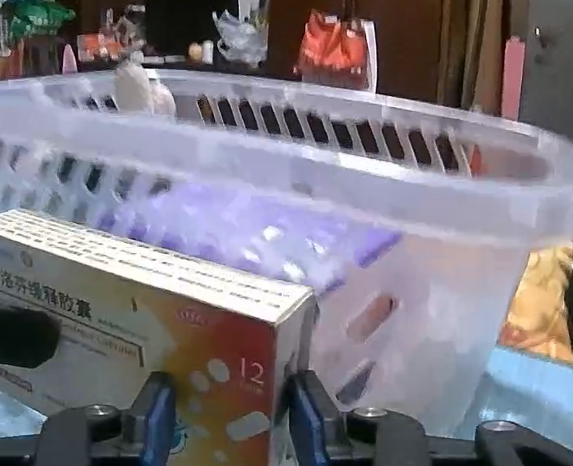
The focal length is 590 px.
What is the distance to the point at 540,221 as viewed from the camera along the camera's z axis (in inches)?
6.14

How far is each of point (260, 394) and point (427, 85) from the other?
2.356 metres

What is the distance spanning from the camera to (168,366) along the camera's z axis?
5.57 inches

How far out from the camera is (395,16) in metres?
2.295

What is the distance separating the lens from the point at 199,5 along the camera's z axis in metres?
2.913

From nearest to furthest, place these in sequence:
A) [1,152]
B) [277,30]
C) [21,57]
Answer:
[1,152], [277,30], [21,57]

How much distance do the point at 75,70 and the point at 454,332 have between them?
3191 mm

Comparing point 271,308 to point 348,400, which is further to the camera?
point 348,400

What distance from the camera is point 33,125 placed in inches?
8.60

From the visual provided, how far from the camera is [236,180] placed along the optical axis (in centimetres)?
18.1

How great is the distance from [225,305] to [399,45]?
237.9cm

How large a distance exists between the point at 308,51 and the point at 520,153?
88.91 inches

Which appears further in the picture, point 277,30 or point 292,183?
point 277,30

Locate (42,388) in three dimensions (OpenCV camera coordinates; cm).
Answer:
(-7.4, 4.8, 16.7)

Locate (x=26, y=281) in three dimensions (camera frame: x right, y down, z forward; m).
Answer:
(-0.073, 0.014, 0.156)

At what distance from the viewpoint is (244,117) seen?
36.6 cm

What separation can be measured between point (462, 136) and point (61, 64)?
3.134 metres

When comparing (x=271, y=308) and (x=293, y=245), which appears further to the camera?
(x=293, y=245)

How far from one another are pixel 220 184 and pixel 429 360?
0.088 metres

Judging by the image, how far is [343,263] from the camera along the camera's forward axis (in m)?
0.185

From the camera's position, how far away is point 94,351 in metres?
0.151

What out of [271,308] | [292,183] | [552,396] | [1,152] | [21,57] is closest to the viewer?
[271,308]

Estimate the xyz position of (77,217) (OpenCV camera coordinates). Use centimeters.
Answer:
(-8.6, -0.7, 23.6)
